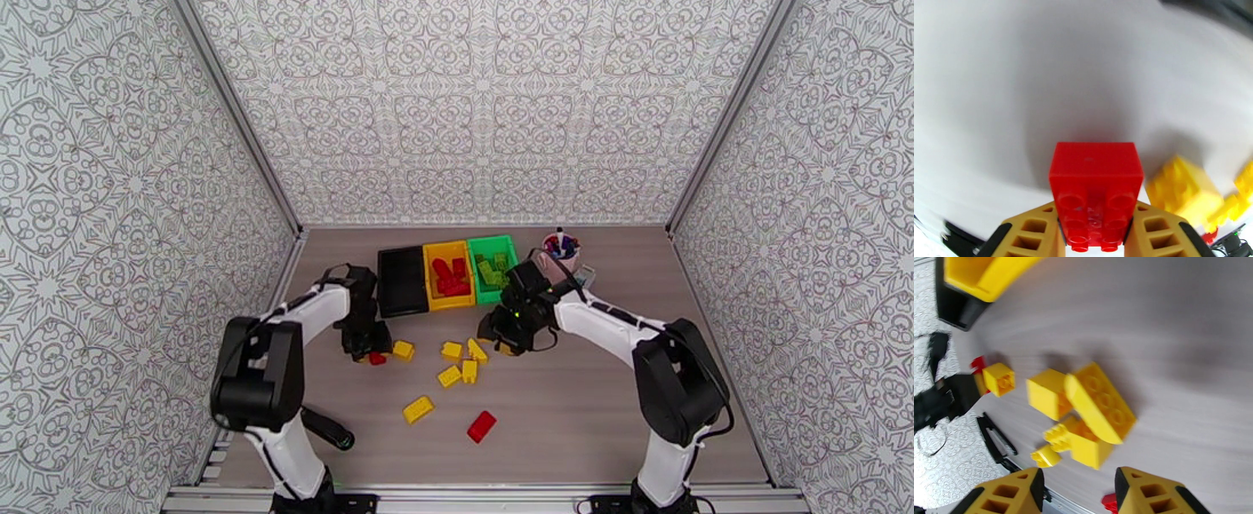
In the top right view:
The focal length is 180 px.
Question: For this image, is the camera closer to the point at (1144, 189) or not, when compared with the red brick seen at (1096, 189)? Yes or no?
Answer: no

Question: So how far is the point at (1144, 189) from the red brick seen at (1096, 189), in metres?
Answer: 0.064

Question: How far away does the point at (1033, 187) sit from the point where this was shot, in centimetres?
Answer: 9.4

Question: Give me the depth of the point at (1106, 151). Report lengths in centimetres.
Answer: 6.4

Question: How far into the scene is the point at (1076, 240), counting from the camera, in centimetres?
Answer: 7.0

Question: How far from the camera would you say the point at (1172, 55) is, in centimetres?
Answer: 6.6

